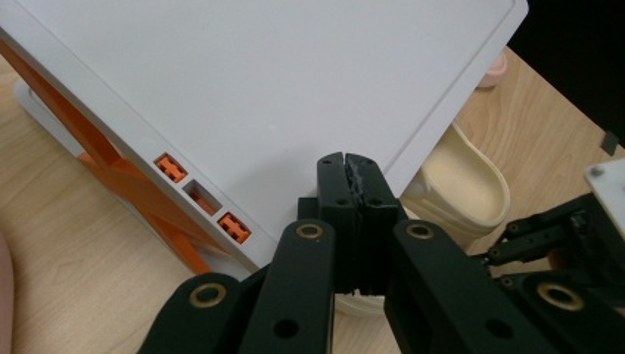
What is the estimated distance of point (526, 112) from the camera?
1.459ft

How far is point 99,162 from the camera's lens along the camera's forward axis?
0.524 feet

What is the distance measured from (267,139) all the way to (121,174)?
0.078 m

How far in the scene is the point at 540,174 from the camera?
1.321ft

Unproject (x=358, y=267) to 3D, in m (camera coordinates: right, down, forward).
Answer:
(0.012, 0.023, 0.083)

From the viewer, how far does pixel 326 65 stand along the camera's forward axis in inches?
5.46

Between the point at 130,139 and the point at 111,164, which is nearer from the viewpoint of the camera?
the point at 130,139

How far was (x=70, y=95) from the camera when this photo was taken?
100 millimetres

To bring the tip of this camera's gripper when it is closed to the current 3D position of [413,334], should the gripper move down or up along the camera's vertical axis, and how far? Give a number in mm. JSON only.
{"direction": "down", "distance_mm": 32}

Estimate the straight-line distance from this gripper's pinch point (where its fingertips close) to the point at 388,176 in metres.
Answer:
0.018

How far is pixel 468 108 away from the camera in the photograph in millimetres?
411

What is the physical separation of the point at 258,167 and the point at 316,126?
0.098 ft

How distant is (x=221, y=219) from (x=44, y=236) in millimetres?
205

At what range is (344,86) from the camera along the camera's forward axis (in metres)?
0.138

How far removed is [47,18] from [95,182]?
171mm

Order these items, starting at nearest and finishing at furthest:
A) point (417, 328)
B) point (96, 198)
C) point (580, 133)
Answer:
point (417, 328), point (96, 198), point (580, 133)

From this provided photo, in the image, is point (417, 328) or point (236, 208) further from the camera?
point (236, 208)

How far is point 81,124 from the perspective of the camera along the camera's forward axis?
5.28 inches

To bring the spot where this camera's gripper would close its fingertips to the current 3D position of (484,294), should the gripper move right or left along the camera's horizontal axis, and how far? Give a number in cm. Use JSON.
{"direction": "right", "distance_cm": 1.9}

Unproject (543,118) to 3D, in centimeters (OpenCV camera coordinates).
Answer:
(32.8, -8.3, 45.1)

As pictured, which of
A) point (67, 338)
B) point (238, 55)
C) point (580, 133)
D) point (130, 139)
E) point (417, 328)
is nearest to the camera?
point (417, 328)

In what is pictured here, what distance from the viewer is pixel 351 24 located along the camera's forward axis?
0.499ft

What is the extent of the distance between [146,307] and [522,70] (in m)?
0.569

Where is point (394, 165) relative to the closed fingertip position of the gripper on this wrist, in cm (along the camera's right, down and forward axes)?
(2.2, -0.6, 1.2)

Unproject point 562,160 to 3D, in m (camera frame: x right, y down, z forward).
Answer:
(0.336, -0.023, 0.428)

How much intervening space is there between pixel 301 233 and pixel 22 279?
0.241m

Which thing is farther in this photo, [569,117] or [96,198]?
[569,117]
